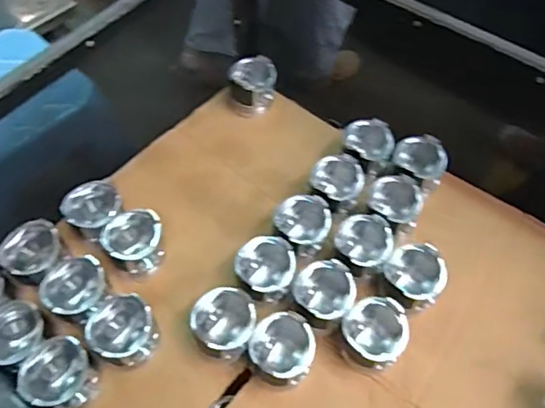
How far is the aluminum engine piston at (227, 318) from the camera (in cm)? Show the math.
Endpoints: (225, 286), (225, 359)
Physical size ≈ 9.9 cm
Apparent size = 359 − 286 = 73 px
Focal length ≈ 530 px
Depth = focal length × physical size ÷ apparent size = 530 × 9.9 ÷ 73 = 71.9 cm
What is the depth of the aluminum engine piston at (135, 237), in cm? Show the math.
Endpoints: (138, 208), (138, 274)
Physical size ≈ 10.0 cm
Apparent size = 274 − 208 = 66 px
Depth = focal length × physical size ÷ apparent size = 530 × 10.0 ÷ 66 = 80.3 cm
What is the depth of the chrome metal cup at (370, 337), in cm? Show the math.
Endpoints: (375, 296), (375, 369)
Physical size ≈ 9.9 cm
Apparent size = 369 − 296 = 73 px
Depth = focal length × physical size ÷ apparent size = 530 × 9.9 ÷ 73 = 71.9 cm
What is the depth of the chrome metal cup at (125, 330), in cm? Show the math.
Endpoints: (83, 333), (158, 333)
Physical size ≈ 10.1 cm
Apparent size = 158 − 83 = 75 px
Depth = focal length × physical size ÷ apparent size = 530 × 10.1 ÷ 75 = 71.4 cm
